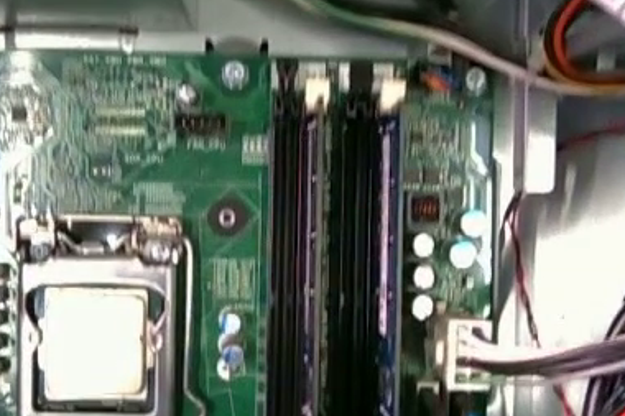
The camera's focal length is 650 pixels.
I need the width of the processor socket. 0.032 meters.
camera to the processor socket distance pls 0.191 meters.
